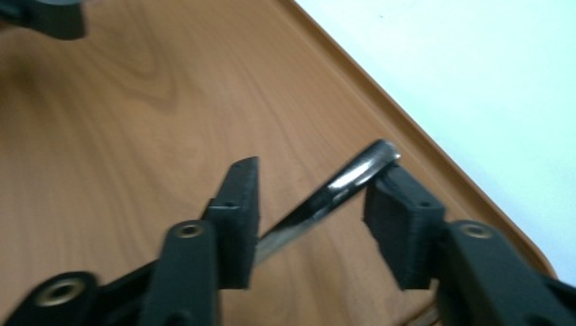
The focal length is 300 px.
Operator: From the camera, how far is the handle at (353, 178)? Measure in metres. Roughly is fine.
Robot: 0.09 m
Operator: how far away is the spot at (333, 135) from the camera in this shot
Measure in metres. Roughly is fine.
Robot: 0.19 m
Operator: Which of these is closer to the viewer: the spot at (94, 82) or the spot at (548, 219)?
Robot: the spot at (548, 219)
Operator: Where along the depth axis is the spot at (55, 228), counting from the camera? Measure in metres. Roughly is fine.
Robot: 0.17 m
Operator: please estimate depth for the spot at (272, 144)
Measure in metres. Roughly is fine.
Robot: 0.19 m
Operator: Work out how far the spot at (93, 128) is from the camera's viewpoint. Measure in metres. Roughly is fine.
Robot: 0.20 m
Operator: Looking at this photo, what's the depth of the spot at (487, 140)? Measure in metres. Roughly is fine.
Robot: 0.19 m
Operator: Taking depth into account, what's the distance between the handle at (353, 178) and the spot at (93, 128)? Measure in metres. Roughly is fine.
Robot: 0.18 m
